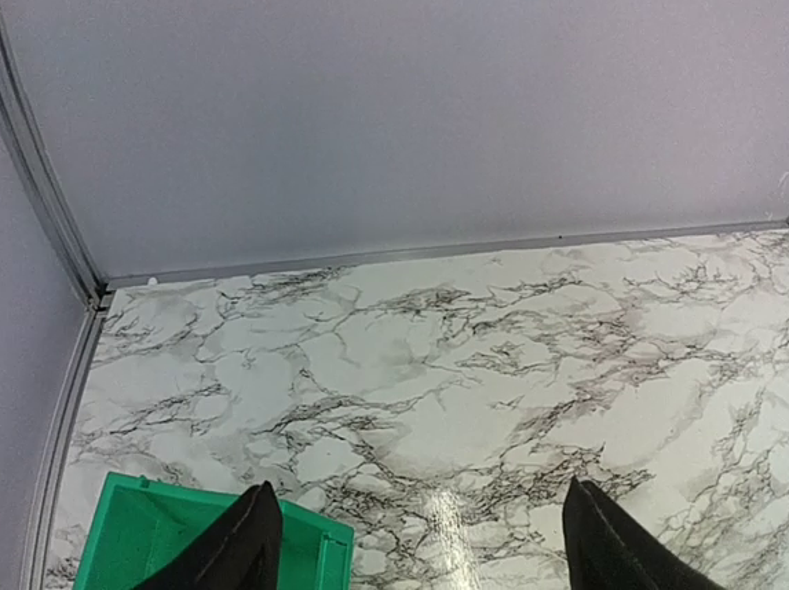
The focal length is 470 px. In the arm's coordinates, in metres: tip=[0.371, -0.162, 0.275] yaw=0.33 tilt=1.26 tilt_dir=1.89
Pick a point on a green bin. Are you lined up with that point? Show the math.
Green bin: at (148, 520)
Where the gripper would land, going straight down: below the image
Offset right in the image ≈ -0.204 m
Offset up in the image ≈ 0.046 m
Image right, in the arm's axes = (cos(yaw), sin(yaw)) = (cos(0.33), sin(0.33)) = (0.946, 0.324)
Image up, in the arm's axes = (-sin(yaw), cos(yaw)) = (-0.324, 0.946)
Move = offset right · image right + offset up · image up = -0.204 · (0.946, 0.324) + 0.046 · (-0.324, 0.946) = (-0.208, -0.023) m
Target = tip + move = (0.371, -0.162) + (-0.208, -0.023) = (0.163, -0.185) m
Distance to move = √((-0.208)² + (-0.023)²) = 0.209 m
Lined up (within 0.02 m)? 0.209 ≥ 0.02, so no
